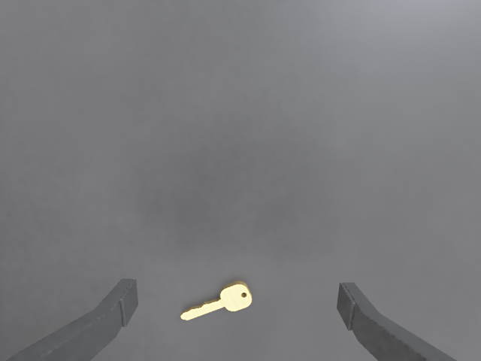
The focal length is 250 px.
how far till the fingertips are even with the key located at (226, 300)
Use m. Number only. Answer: 0.03
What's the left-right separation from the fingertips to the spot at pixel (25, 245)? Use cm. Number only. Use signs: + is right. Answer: -13
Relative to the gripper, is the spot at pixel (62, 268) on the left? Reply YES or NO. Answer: YES
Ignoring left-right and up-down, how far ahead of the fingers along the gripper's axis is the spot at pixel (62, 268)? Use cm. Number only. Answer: 3
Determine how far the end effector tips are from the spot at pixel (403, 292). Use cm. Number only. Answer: 12
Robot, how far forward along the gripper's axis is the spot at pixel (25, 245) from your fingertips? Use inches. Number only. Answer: 1
